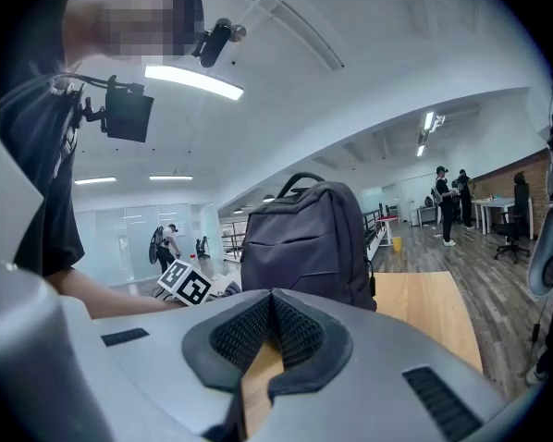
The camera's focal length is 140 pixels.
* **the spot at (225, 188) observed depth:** 4.664m
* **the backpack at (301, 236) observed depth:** 0.259m
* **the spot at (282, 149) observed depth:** 2.670m
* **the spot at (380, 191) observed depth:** 4.933m
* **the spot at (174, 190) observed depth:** 4.175m
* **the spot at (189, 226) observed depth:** 4.447m
